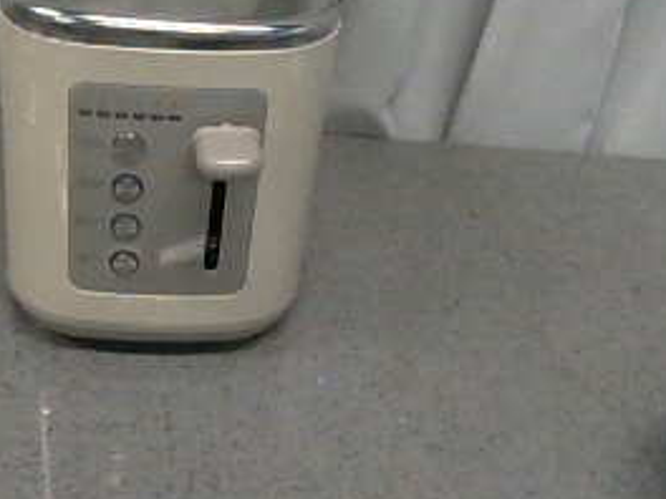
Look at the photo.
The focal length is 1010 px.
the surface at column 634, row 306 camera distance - 613 millimeters
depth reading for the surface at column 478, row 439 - 497 millimeters
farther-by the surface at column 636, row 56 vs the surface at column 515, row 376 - 182 millimeters
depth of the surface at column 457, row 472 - 478 millimeters
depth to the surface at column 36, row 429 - 454 millimeters
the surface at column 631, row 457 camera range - 505 millimeters
